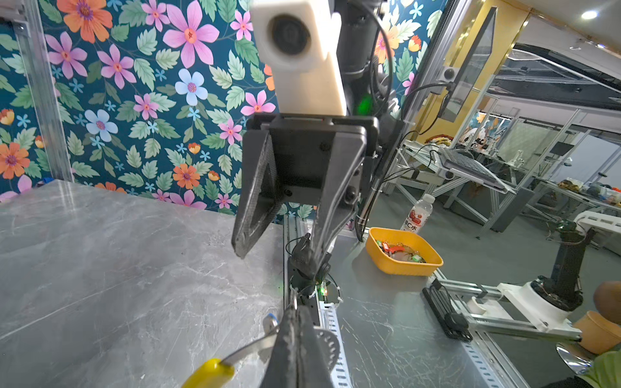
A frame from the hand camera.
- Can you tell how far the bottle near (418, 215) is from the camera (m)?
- 0.855 m
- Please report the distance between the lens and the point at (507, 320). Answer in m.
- 0.659 m
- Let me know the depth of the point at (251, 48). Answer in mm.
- 588 mm
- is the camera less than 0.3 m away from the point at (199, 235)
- no
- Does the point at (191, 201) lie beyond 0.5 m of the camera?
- yes
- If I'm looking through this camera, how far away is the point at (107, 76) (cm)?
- 59.9 cm
